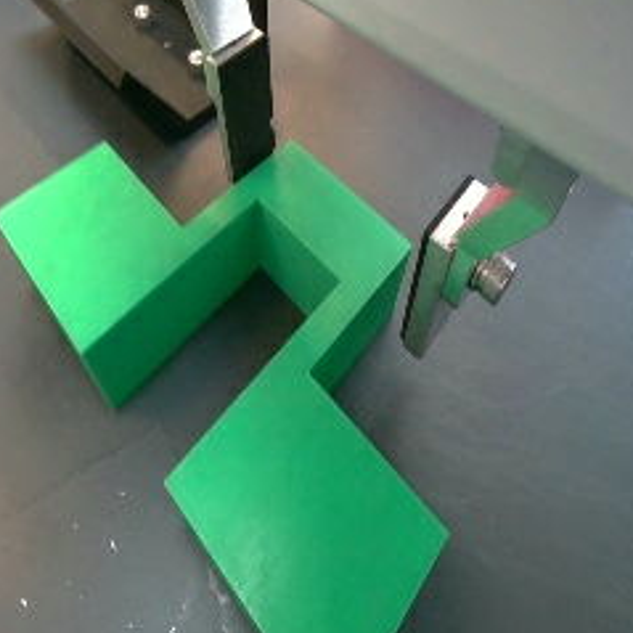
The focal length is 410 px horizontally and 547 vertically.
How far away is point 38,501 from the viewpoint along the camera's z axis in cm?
13.0

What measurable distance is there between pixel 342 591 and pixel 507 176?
0.274ft

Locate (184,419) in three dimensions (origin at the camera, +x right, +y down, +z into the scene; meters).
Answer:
(-0.047, 0.028, 0.146)

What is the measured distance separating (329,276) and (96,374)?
0.080m

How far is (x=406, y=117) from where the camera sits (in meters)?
0.233

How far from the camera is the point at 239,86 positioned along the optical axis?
15.6 cm

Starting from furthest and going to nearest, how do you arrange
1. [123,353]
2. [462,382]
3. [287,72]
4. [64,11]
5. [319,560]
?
1. [287,72]
2. [64,11]
3. [462,382]
4. [123,353]
5. [319,560]

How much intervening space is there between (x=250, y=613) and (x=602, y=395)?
0.147m

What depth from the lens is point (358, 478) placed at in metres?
0.110

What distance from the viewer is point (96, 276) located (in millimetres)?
133

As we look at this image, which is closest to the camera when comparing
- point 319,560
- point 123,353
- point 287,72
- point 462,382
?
point 319,560

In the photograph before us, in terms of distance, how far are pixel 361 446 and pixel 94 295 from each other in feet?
0.298

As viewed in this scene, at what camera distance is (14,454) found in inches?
5.34

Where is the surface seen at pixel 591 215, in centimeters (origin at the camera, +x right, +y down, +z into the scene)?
(13.7, -3.8, 20.8)

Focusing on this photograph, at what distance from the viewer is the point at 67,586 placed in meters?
0.120

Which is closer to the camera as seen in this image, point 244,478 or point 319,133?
point 244,478

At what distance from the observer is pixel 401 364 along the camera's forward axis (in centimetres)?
16.2

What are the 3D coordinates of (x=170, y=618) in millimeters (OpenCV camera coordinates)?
(-43, 67, 119)

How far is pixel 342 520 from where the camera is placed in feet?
0.344

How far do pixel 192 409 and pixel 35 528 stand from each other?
0.055 meters

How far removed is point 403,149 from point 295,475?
15.6 centimetres

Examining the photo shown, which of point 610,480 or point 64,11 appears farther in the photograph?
point 64,11

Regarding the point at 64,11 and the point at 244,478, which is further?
the point at 64,11
